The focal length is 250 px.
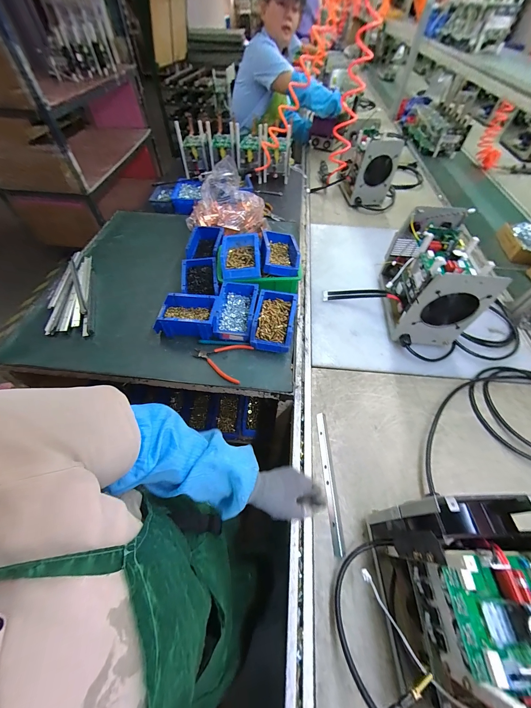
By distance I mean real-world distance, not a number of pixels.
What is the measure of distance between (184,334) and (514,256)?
1.15m

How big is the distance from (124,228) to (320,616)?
4.223 feet

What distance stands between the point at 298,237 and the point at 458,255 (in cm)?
57.1

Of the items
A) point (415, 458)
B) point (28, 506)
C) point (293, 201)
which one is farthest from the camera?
point (293, 201)

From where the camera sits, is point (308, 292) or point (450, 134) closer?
point (308, 292)

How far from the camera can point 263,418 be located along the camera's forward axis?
94.5 centimetres

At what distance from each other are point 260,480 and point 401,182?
154.3 centimetres

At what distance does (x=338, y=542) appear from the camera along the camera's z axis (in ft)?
1.51

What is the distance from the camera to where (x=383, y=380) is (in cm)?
64.5

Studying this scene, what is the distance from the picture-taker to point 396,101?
1.83 m

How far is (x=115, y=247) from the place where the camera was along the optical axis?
100.4cm

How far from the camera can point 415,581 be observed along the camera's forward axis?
13.55 inches

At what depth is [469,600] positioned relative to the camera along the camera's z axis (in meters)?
0.27

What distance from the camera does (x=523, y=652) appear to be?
0.25 meters

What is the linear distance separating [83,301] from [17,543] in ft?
2.56

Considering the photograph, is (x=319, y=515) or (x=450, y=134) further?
(x=450, y=134)

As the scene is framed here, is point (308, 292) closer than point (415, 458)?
No

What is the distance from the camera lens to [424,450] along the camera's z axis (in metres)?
0.54

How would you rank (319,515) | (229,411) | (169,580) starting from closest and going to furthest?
1. (169,580)
2. (319,515)
3. (229,411)

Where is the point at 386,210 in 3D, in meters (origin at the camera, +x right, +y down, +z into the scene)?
(0.536, -0.634, 1.126)

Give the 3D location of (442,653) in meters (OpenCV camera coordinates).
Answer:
(0.206, 0.348, 0.296)

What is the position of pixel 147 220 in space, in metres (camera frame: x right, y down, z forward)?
(-0.485, -0.549, 1.049)

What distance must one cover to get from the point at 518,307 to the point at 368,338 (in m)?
0.46
